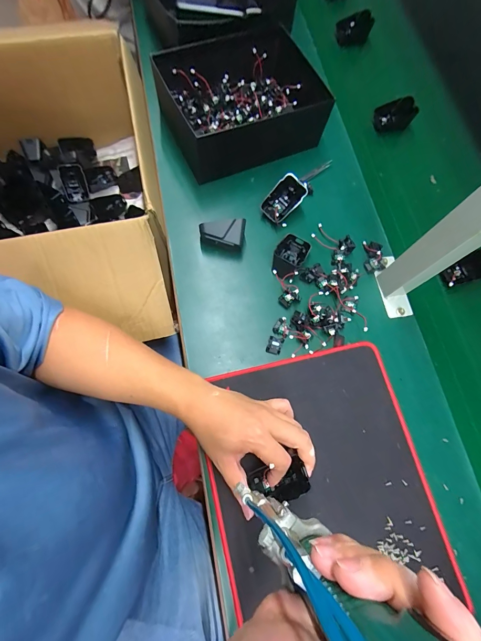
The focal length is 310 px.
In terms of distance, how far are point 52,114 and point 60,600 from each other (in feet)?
2.317

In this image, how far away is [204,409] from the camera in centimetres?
35.6

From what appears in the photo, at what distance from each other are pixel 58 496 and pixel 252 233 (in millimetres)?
411

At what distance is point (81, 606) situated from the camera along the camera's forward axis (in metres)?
0.243

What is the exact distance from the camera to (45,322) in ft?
1.129

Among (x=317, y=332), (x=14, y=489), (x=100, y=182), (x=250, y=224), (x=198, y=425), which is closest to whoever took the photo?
(x=14, y=489)

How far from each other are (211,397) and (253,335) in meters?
0.119

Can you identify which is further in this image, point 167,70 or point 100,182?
point 100,182

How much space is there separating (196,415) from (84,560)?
15.5cm

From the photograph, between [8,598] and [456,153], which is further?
[456,153]

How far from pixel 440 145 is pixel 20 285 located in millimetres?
699

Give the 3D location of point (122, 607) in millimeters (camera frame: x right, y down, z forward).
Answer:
(-106, 256, 275)

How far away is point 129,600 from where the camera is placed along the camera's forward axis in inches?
11.18

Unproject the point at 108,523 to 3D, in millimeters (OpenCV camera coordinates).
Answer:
(-124, 192, 290)

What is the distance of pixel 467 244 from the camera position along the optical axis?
32.1cm

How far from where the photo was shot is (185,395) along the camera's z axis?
0.362 m

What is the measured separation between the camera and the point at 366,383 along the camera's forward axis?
42.4 cm

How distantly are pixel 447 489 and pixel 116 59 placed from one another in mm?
801

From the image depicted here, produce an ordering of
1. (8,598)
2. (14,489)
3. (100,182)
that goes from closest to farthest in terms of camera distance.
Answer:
(8,598)
(14,489)
(100,182)

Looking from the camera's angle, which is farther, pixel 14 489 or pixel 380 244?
pixel 380 244

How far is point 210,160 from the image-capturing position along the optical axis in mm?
468

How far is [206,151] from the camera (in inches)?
17.79

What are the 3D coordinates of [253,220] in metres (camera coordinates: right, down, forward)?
(0.021, -0.162, 0.499)
